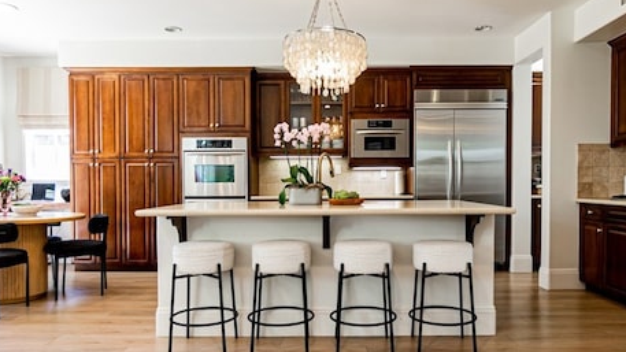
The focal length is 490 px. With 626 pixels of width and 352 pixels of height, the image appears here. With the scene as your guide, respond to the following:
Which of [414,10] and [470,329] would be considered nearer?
[470,329]

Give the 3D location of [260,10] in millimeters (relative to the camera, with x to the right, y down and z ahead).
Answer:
(-472, -1501, 4389)

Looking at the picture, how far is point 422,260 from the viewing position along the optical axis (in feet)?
10.3

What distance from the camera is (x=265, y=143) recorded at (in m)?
5.76

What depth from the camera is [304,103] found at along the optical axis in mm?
5808

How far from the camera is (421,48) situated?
5487 mm

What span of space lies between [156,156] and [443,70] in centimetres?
337

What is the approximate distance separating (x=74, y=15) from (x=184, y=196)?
214 cm

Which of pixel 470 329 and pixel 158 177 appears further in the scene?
pixel 158 177

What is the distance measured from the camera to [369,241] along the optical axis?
10.5 feet

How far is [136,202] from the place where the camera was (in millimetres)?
5528

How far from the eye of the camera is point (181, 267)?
10.2 feet

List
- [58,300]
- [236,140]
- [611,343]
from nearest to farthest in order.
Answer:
[611,343] < [58,300] < [236,140]

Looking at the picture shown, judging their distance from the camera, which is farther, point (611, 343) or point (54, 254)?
point (54, 254)

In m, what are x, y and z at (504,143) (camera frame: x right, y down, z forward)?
(2.13, -0.37, 5.55)

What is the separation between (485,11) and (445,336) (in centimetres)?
290

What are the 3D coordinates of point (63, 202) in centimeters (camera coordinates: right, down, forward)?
(-306, 32, 601)

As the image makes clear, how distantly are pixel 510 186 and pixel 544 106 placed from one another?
118 centimetres

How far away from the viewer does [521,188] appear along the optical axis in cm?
560

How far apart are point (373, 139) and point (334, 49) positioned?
2.41 m

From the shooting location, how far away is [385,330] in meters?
3.31

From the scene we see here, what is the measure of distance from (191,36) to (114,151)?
5.12ft

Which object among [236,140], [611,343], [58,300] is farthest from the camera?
[236,140]
